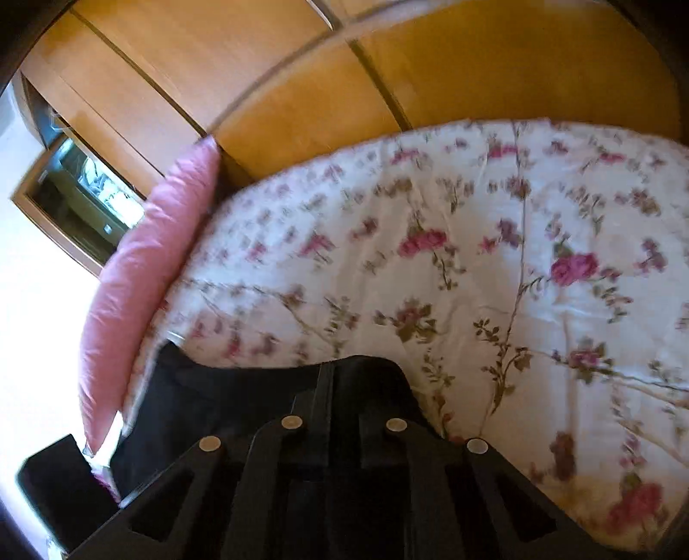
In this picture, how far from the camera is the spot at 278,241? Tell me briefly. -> Somewhere near 254 millimetres.
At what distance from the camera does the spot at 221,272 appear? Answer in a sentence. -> That's 303 millimetres.
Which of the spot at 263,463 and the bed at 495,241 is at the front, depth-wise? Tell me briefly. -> The spot at 263,463, it seems.
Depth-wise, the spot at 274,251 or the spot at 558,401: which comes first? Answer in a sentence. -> The spot at 558,401 is closest.
